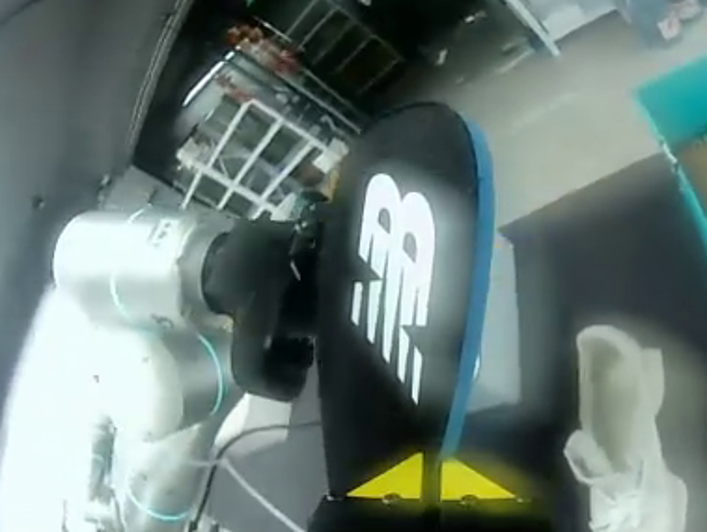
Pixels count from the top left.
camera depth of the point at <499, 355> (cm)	51.0
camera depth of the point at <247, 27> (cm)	293.9
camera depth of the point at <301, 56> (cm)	328.6
